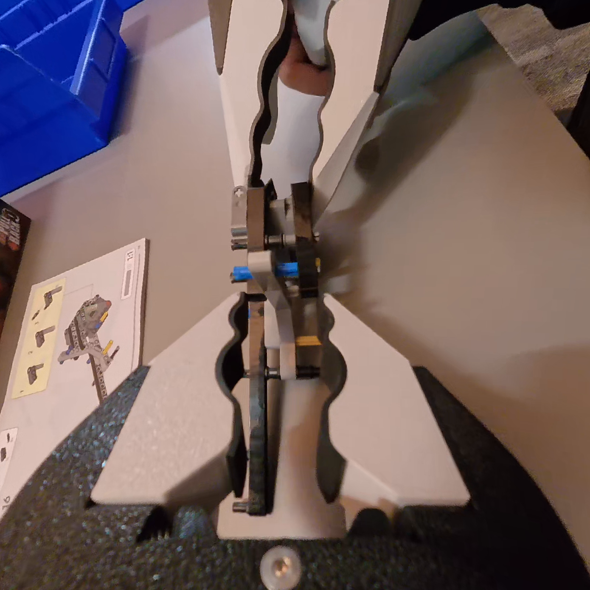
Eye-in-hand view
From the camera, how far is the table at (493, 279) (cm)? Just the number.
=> 17.3
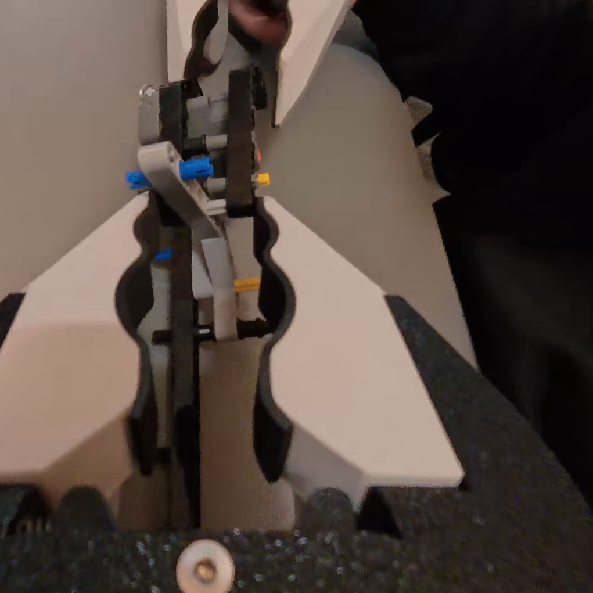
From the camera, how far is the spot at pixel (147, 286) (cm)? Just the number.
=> 10.1
